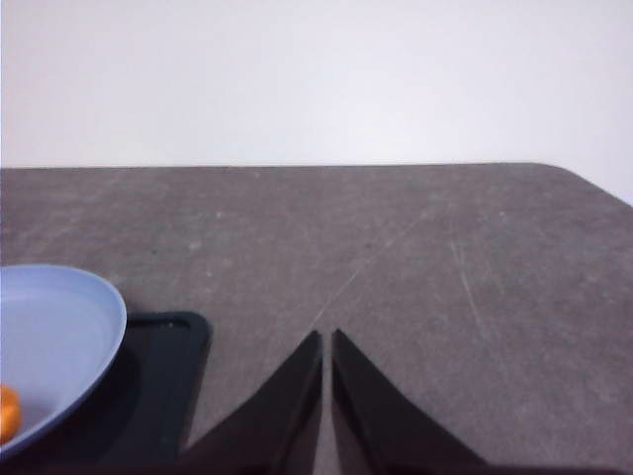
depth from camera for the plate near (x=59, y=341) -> Roughly 32.7 cm
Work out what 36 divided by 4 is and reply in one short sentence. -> 36 divided by 4 is 9.
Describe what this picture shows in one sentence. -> A pale blue plate holding a partly visible orange object sits on a black tray-like item at the left of a mostly bare, dark greyish-brown surface, with a pale wall behind and blurry dark gripper fingers at the bottom.
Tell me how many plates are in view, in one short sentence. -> There is one plate in view.
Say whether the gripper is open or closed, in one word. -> Closed
